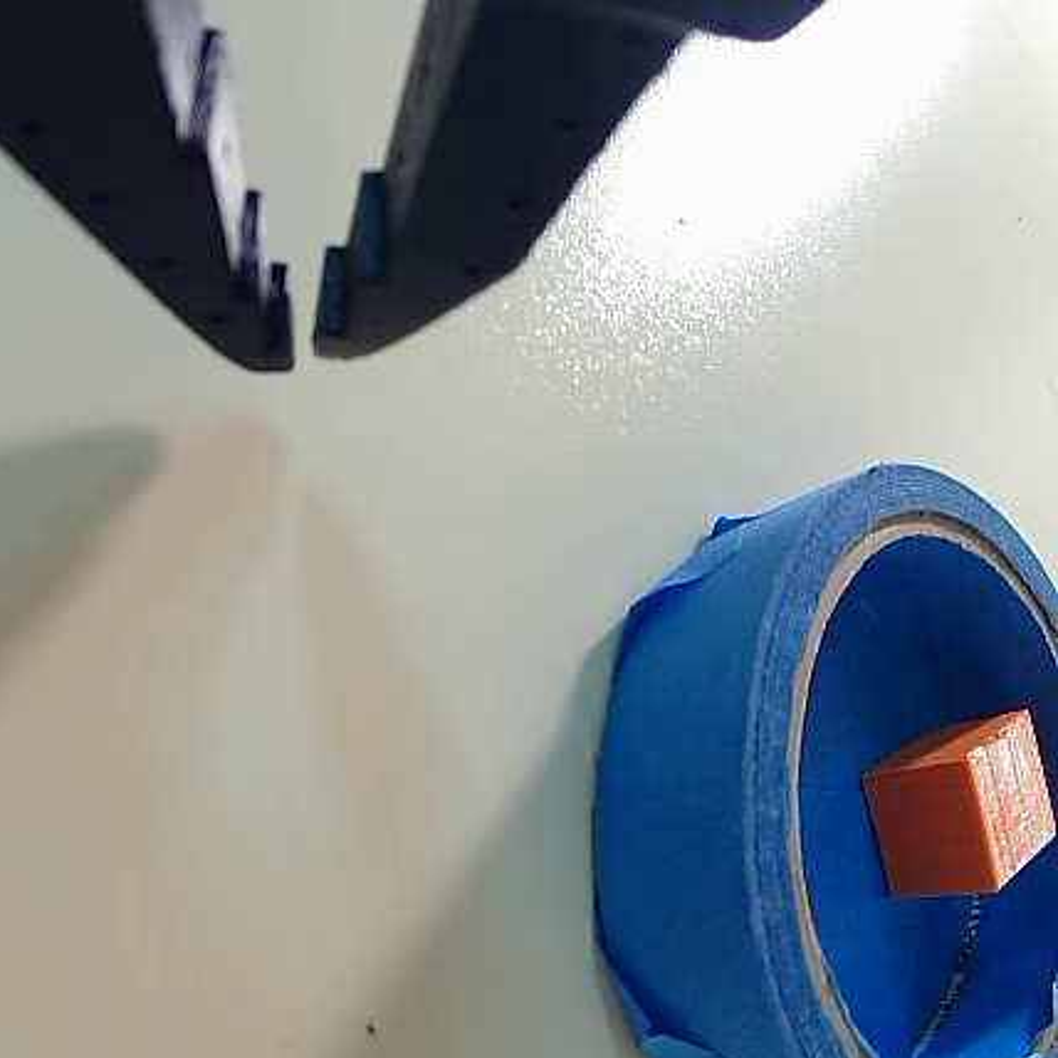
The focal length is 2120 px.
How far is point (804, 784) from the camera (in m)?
0.17
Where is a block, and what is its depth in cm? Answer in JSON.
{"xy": [960, 802], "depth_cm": 17.4}
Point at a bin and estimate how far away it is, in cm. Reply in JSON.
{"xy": [713, 816], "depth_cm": 15.5}
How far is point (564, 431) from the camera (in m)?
0.16
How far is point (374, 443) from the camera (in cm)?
15.2
